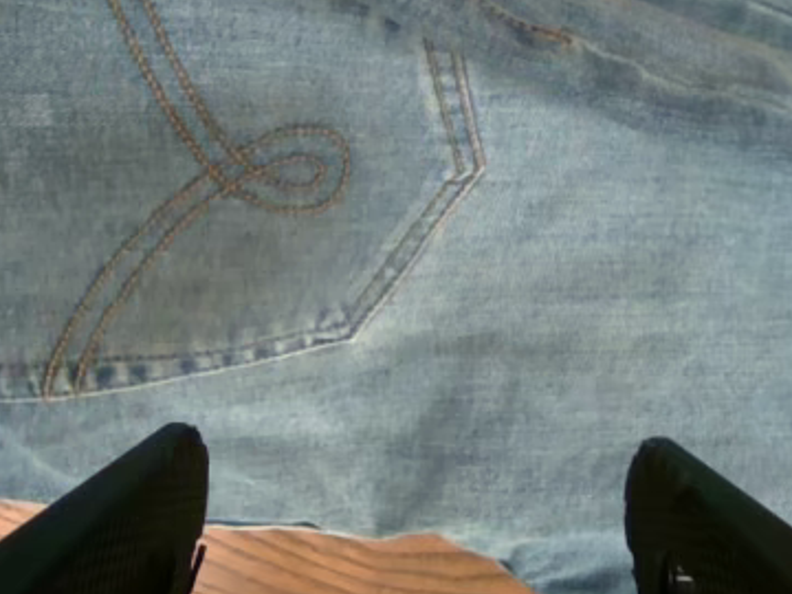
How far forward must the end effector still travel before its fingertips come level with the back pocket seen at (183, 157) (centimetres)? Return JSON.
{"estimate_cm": 13}

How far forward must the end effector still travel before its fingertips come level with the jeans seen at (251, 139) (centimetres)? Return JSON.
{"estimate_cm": 13}

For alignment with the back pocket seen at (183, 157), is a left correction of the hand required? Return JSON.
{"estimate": true}

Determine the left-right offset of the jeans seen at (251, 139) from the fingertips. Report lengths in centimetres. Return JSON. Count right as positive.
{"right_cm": -5}

